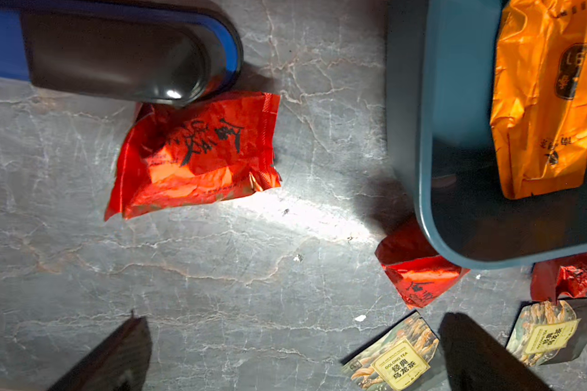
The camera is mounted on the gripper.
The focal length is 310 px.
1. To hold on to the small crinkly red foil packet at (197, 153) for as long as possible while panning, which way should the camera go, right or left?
Left.
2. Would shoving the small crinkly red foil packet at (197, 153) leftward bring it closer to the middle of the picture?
No.
